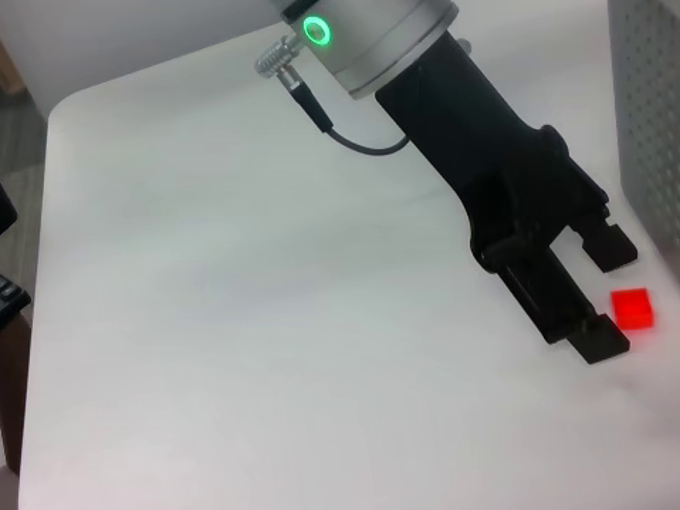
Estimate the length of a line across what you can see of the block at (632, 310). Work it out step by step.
True size ~ 1.8 cm
Edges: (630, 289), (635, 330)
Size in the image = sqrt((635 - 630)**2 + (330 - 289)**2) = 41 px
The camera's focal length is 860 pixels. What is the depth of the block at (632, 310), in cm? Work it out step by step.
Depth = focal length * true size / size in the image = 860 * 1.8 / 41 = 37.8 cm
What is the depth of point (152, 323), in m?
0.471
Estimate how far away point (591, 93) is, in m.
0.512
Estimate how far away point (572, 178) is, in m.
0.348
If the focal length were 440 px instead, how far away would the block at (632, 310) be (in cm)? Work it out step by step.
Depth = focal length * true size / size in the image = 440 * 1.8 / 41 = 19.3 cm
